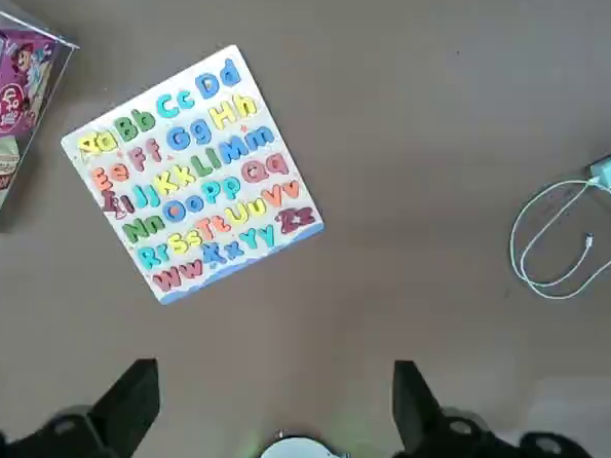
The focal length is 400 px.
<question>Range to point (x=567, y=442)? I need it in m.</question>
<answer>About 0.088 m.</answer>
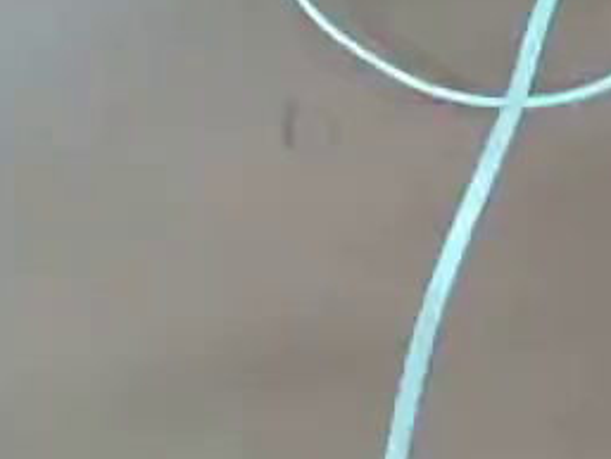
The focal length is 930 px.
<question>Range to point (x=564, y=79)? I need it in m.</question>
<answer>About 0.375 m.</answer>
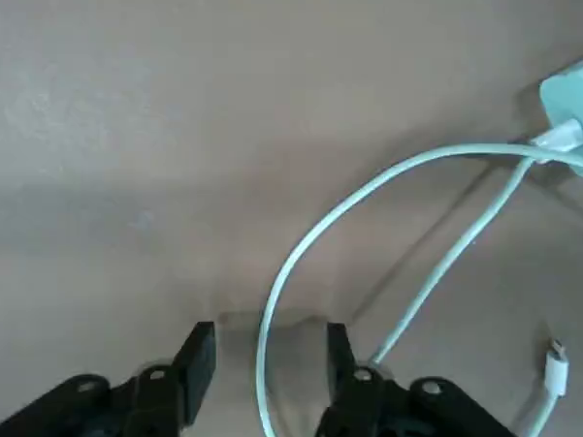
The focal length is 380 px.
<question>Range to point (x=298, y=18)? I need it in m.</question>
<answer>About 0.142 m.</answer>
